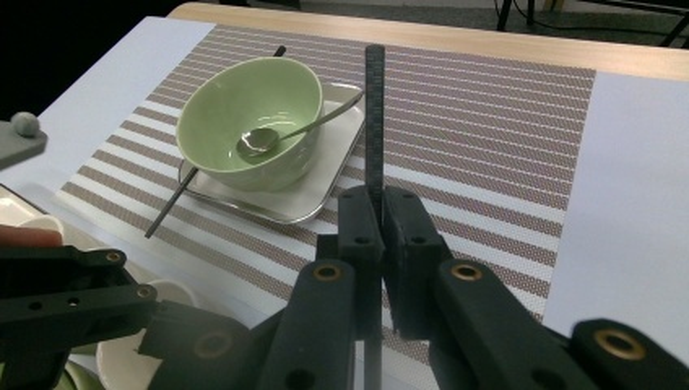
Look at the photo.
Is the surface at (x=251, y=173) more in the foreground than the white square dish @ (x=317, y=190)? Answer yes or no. yes
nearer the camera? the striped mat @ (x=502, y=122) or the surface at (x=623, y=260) The surface at (x=623, y=260) is nearer.
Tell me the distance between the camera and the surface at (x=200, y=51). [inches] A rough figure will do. I'd estimate 18 in.
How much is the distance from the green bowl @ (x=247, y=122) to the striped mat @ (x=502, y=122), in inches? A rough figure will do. Straight line: 9 in.
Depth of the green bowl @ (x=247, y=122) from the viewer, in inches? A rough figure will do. It's about 13 in away.
